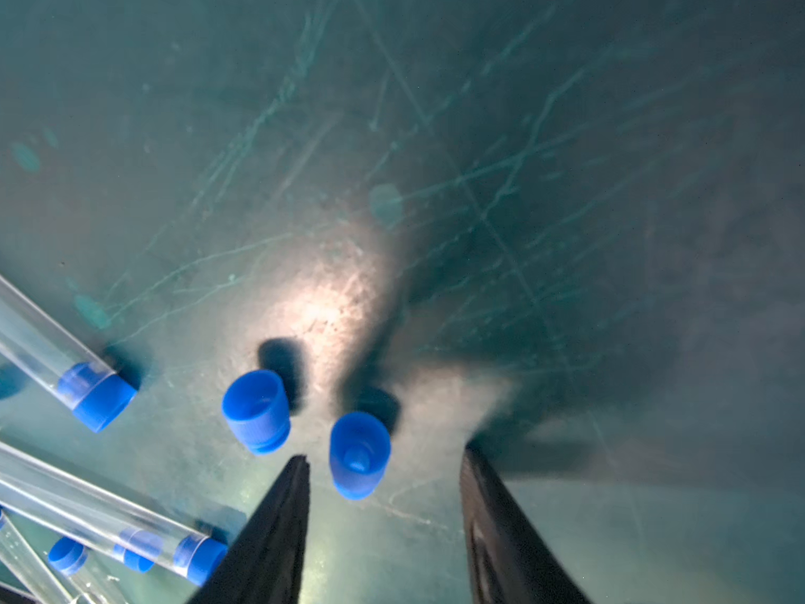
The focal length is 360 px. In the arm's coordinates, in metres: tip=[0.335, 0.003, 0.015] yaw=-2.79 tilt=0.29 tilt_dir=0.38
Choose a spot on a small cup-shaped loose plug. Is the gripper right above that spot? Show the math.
Small cup-shaped loose plug: at (359, 455)
Spot straight below the gripper: (380, 479)
Gap right in the picture ≈ -0.004 m
Gap up in the picture ≈ 0.012 m
Picture right, in the arm's axes = (cos(yaw), sin(yaw)) = (cos(-2.79), sin(-2.79)) = (-0.939, -0.344)
Picture up, in the arm's axes = (-sin(yaw), cos(yaw)) = (0.344, -0.939)
Move = gap right * picture right + gap up * picture up = -0.004 * (-0.939, -0.344) + 0.012 * (0.344, -0.939) = (0.008, -0.010) m
Target = tip + move = (0.335, 0.003) + (0.008, -0.010) = (0.343, -0.007) m
Distance to move = sqrt(0.008^2 + (-0.010)^2) = 0.013 m
Lined up (within 0.02 m)? 0.013 < 0.02, so yes
